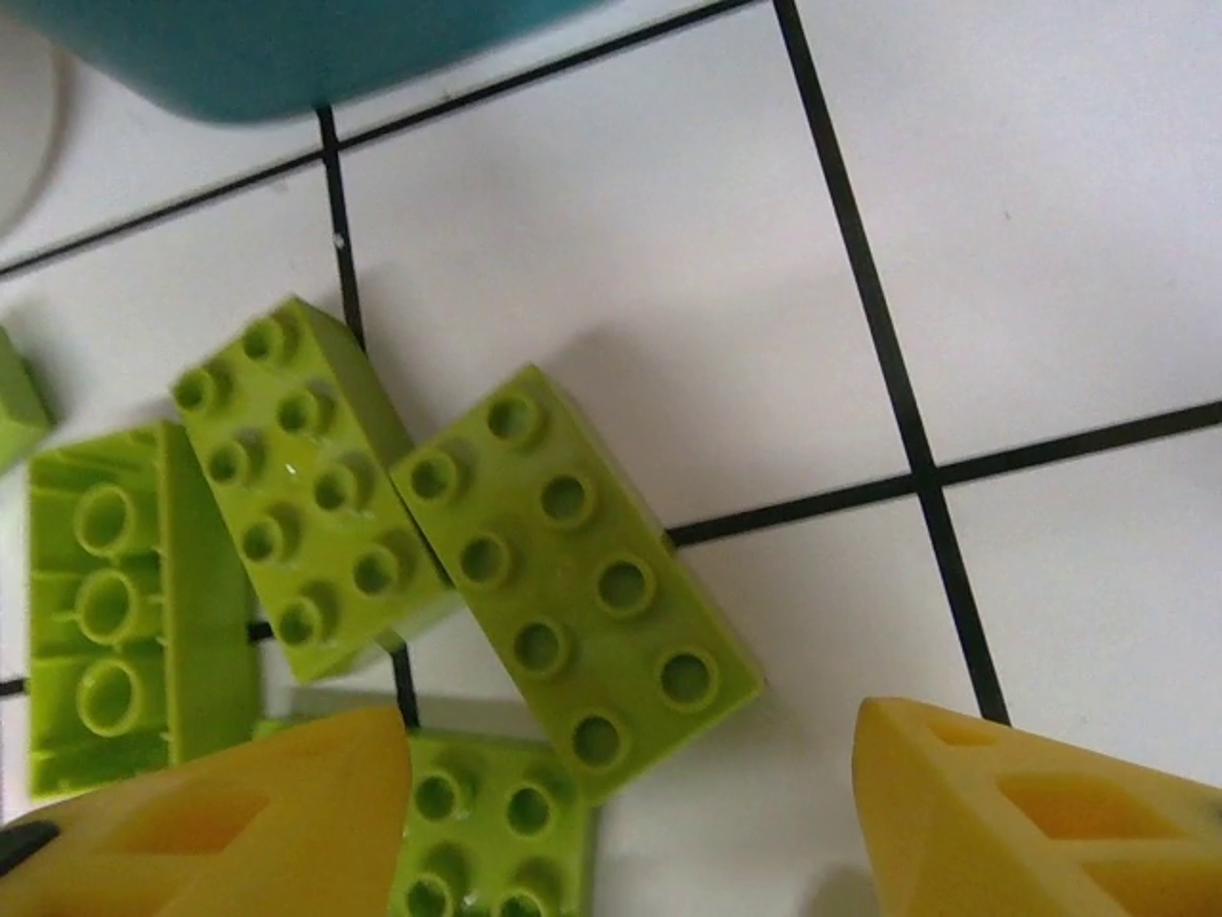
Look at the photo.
[request] What's the actual width across the lime green brick @ (625,660)? Tell me briefly.
[reply] The true width of the lime green brick @ (625,660) is 3.2cm.
[request] Where along the depth axis is the lime green brick @ (625,660), counting from the camera? Tell me briefly.
[reply] In camera coordinates, the lime green brick @ (625,660) has a depth of 11.3cm.
[request] Tell me how long the lime green brick @ (625,660) is, end to end. Tell me briefly.
[reply] The real-world length of the lime green brick @ (625,660) comes to approximately 6.1cm.
